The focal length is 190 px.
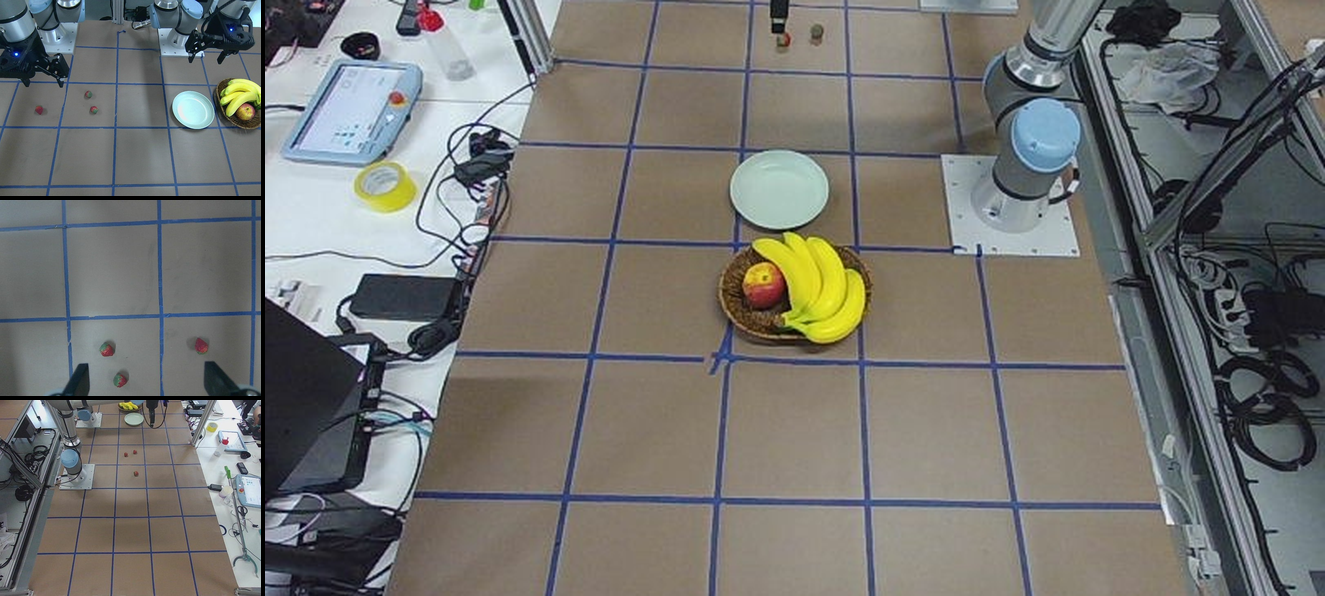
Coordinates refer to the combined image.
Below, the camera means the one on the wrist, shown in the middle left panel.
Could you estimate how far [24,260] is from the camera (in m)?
0.487

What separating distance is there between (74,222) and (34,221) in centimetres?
10.5

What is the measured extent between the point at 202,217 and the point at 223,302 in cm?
22.0

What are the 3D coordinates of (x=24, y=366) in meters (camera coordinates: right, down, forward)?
(-0.286, 0.182, 0.507)

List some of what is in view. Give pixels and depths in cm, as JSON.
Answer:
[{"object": "strawberries", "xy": [106, 350], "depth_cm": 47.2}]

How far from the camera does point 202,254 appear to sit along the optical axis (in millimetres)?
478

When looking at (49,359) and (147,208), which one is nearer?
(147,208)

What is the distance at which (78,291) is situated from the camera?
49.1 centimetres

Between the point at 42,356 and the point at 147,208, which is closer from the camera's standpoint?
the point at 147,208

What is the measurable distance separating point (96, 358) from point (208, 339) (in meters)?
0.298

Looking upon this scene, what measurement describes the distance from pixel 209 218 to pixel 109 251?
0.862 ft

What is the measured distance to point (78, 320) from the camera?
49.6 centimetres

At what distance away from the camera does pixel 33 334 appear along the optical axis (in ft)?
1.642

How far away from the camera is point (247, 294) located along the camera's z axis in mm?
482

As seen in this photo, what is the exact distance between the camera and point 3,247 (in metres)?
0.486

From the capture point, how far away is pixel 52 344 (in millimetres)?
501

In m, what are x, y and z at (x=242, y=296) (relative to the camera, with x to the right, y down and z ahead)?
(0.285, -0.004, 0.483)
